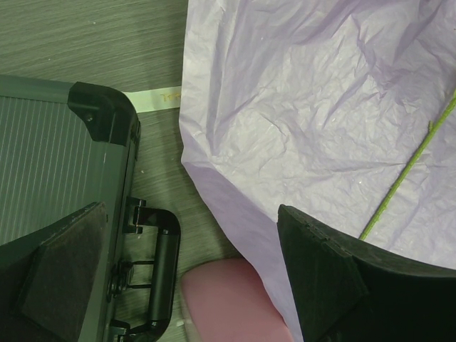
Ignoring sideways offset, the black case at (1, 157) is ahead of the fingertips along the gripper's pointing direction by 0.08 m.
The arm's lateral step to align the jaws with the black case at (1, 157) is 0.15 m left.
